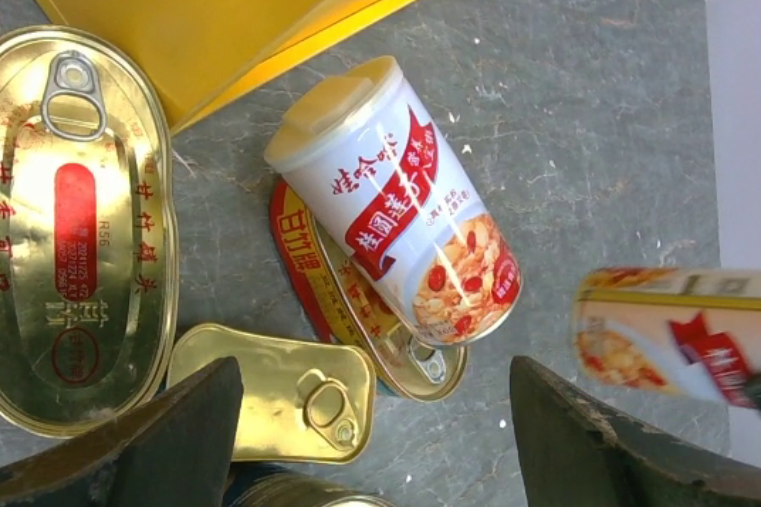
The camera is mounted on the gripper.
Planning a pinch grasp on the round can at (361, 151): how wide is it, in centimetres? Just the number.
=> 6.0
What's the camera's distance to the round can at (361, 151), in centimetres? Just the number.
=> 20.5
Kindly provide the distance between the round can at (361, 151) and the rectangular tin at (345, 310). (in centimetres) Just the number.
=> 9.3
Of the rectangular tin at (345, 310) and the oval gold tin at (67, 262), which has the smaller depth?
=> oval gold tin
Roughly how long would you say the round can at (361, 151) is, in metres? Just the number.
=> 0.132
